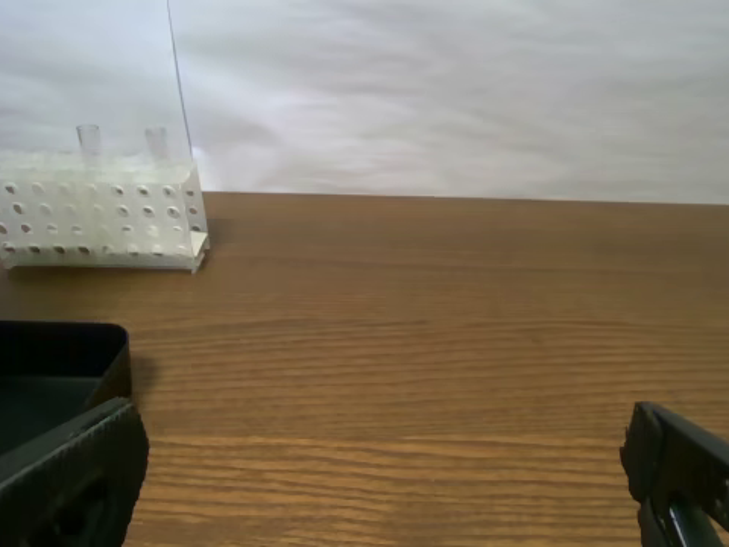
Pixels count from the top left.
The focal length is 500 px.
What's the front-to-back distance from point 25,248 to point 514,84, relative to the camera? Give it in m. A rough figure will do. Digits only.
0.10
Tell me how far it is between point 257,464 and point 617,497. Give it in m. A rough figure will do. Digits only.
0.21
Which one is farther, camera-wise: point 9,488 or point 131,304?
point 131,304
